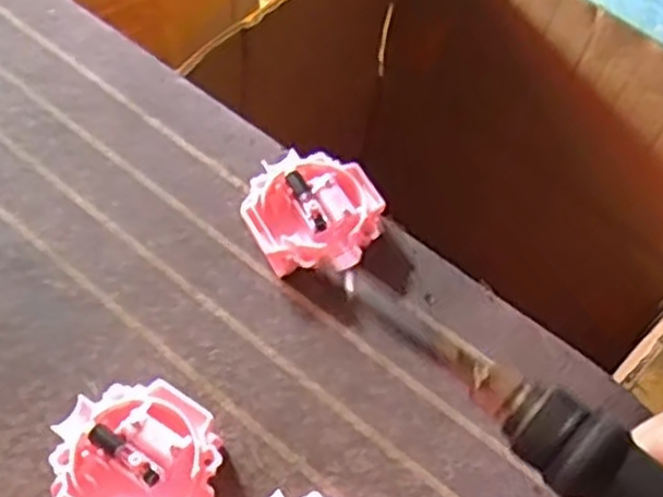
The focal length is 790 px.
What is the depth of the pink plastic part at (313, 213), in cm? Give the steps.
Edges: (239, 210), (384, 210)
True size ≈ 5.8 cm
Size in pixels = 384 − 239 = 145 px
Depth = focal length × true size / size in pixels = 790 × 5.8 / 145 = 31.6 cm
